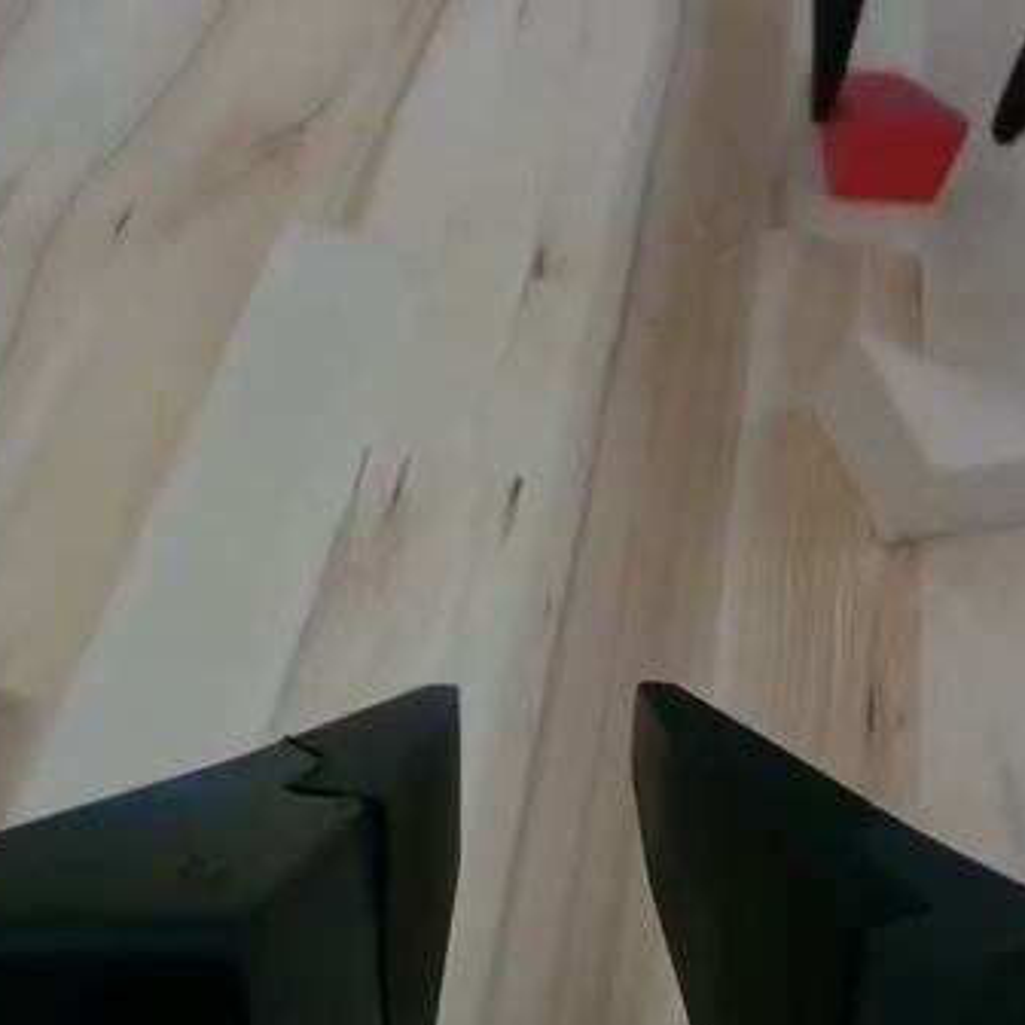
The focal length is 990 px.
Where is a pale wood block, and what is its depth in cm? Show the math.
Position in the image: (965, 462)
Opposite edges: (905, 537), (978, 383)
Apparent size = sqrt((978 - 905)^2 + (537 - 383)^2) = 170 px
Actual size: about 3.7 cm
Distance = focal length * actual size / apparent size = 990 * 3.7 / 170 = 21.5 cm
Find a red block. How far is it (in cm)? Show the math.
Position in the image: (895, 132)
Opposite edges: (831, 119), (948, 172)
Apparent size = sqrt((948 - 831)^2 + (172 - 119)^2) = 128 px
Actual size: about 3.7 cm
Distance = focal length * actual size / apparent size = 990 * 3.7 / 128 = 28.6 cm
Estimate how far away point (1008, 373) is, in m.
0.253
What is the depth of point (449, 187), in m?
0.288
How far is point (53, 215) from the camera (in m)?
0.282
